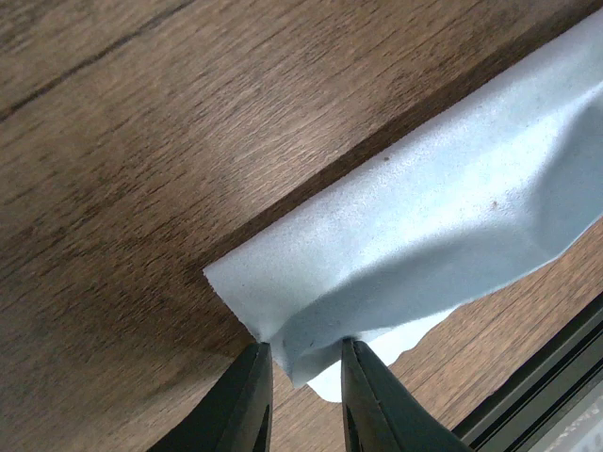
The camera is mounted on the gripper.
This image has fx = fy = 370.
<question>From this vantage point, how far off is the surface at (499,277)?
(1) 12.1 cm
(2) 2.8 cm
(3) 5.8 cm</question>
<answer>1</answer>
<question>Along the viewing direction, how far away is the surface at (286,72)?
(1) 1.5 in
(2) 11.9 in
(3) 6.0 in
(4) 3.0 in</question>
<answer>4</answer>
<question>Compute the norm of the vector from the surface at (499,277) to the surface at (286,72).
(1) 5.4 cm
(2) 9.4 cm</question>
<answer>2</answer>
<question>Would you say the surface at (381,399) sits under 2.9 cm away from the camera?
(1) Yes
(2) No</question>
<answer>2</answer>
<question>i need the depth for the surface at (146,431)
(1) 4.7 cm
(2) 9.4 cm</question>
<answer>2</answer>
